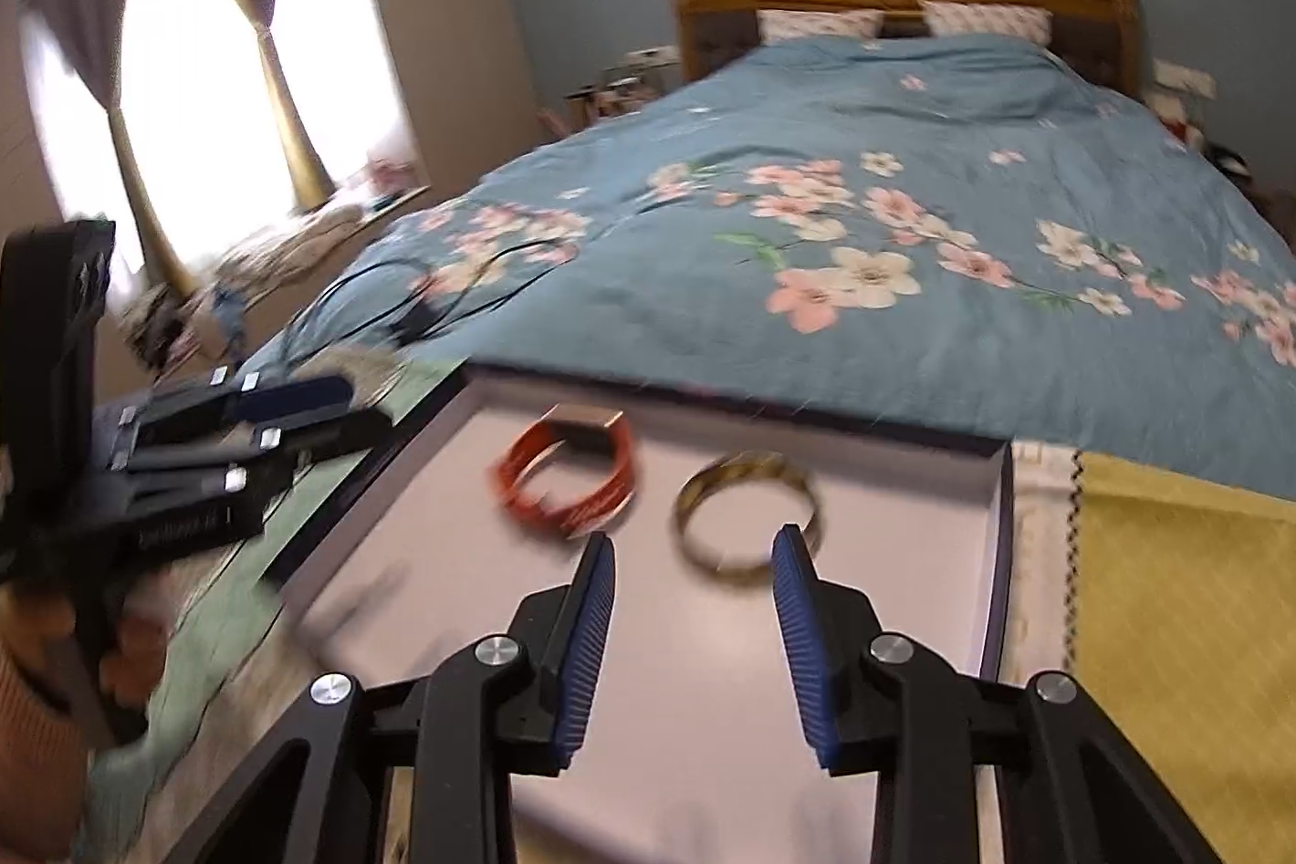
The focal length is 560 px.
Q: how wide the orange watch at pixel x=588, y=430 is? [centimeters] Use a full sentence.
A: The orange watch at pixel x=588, y=430 is approximately 6.8 centimeters in width.
